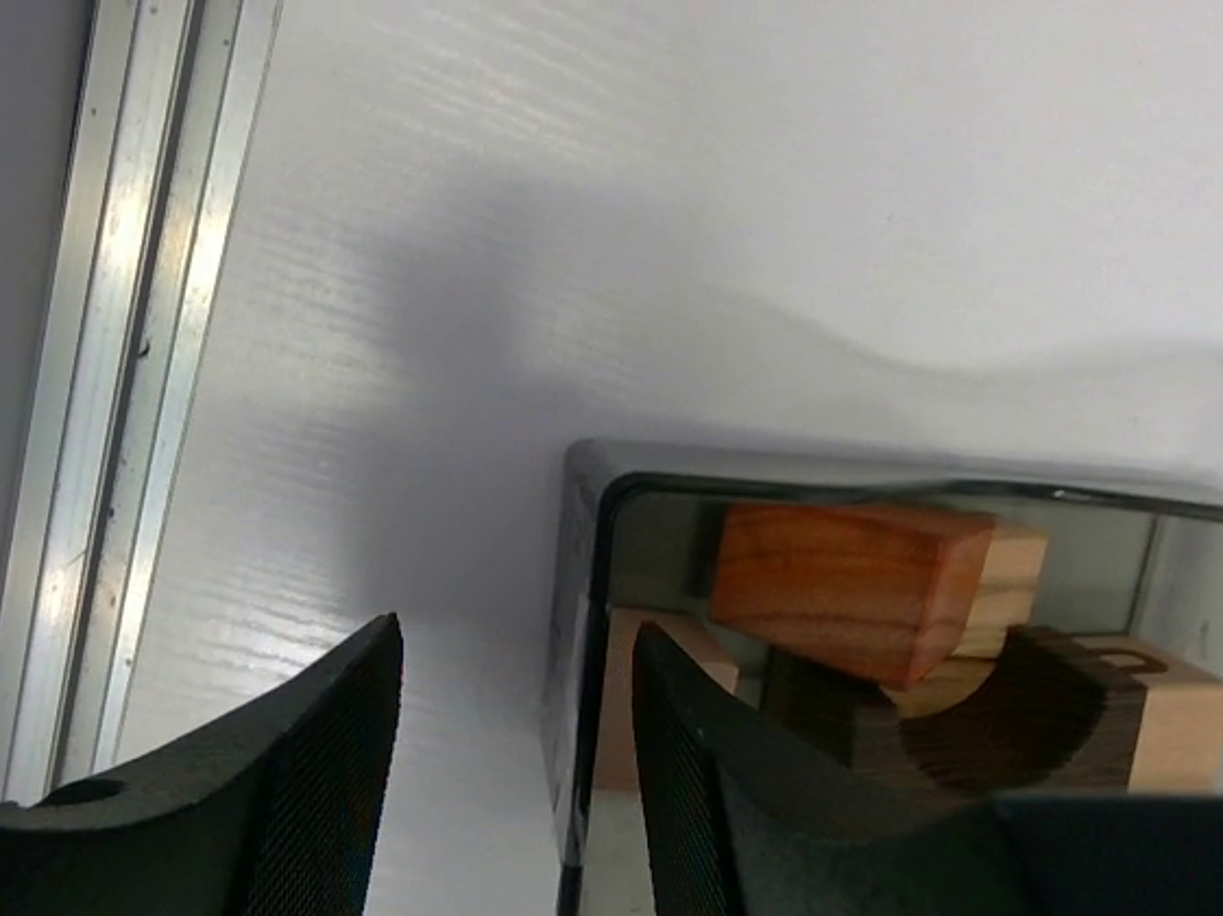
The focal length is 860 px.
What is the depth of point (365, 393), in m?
0.176
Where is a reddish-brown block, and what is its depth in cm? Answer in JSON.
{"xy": [851, 587], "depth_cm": 15.6}
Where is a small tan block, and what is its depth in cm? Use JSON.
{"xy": [1187, 718], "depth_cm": 17.4}
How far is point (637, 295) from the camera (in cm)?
17.7
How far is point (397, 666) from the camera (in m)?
0.145
